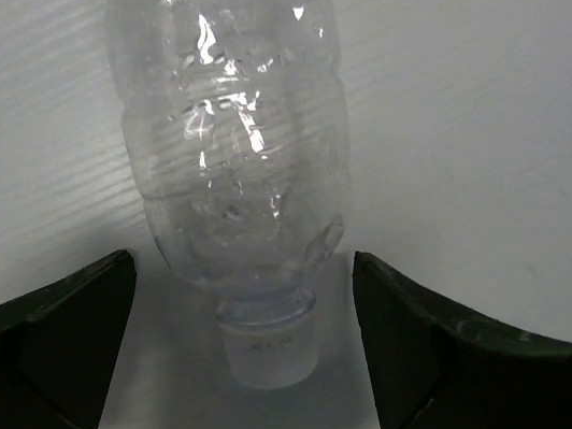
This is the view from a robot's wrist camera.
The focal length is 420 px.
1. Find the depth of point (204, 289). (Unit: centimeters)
15.2cm
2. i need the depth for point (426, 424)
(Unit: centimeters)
8.7cm
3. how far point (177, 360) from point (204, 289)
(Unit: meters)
0.028m
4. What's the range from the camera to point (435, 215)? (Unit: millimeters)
168mm
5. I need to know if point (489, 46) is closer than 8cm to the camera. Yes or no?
no
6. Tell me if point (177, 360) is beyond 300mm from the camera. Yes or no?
no
